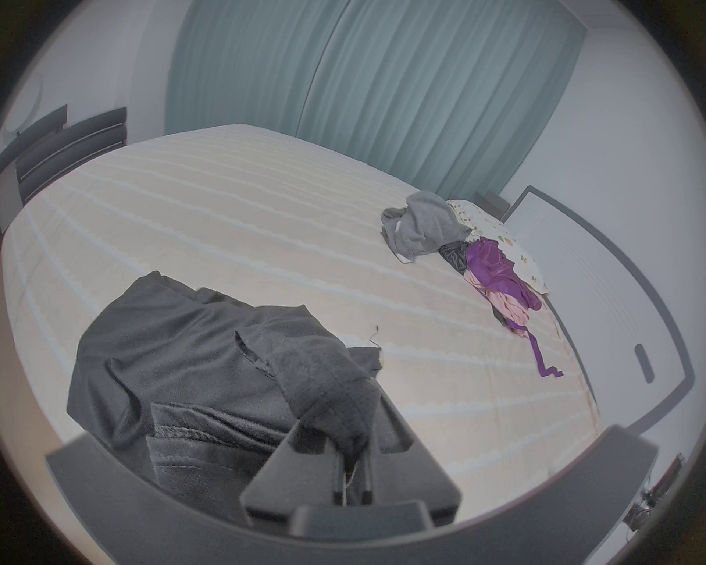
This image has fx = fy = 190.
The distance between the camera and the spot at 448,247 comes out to 495 millimeters.
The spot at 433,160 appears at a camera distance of 1238 millimeters.
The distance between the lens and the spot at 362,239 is 393 millimeters.
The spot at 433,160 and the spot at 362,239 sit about 1336 millimeters from each other.
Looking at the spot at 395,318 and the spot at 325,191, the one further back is the spot at 325,191.
